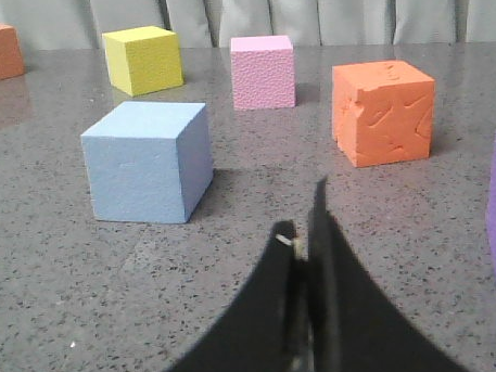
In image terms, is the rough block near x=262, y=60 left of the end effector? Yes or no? Yes
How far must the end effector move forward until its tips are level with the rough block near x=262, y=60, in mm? 393
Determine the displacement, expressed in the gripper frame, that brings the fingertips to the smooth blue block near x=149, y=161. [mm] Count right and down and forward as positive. -92, 68, 191
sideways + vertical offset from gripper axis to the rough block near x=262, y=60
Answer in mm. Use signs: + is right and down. -38, 59
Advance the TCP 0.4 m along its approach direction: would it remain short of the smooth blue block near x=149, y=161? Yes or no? No
